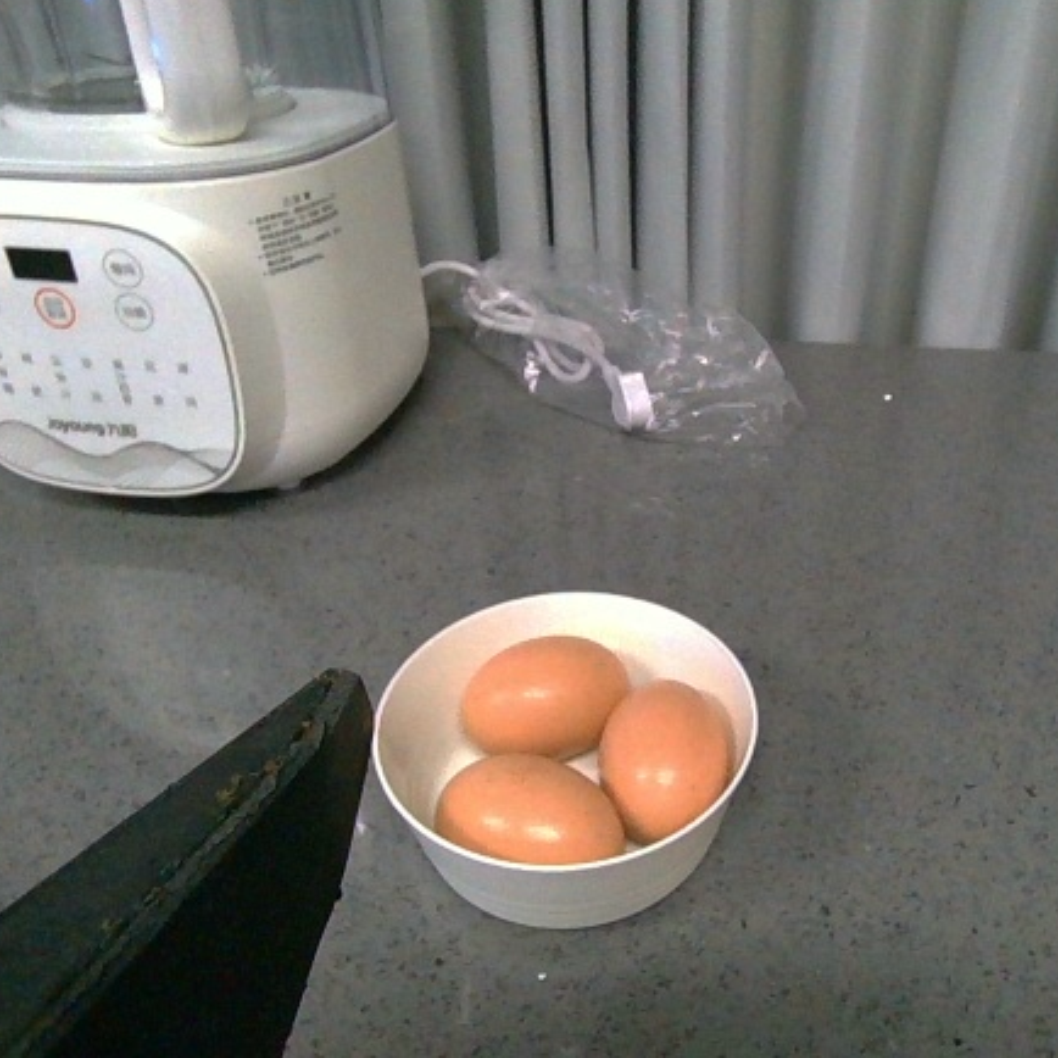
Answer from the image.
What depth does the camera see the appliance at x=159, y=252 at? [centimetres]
It's about 40.0 centimetres away.
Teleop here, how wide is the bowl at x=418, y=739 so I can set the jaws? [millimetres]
Probably around 116 millimetres.
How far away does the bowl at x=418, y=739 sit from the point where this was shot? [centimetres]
32.0 centimetres, roughly.
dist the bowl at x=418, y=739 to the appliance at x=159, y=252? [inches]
It comes to 9.3 inches.
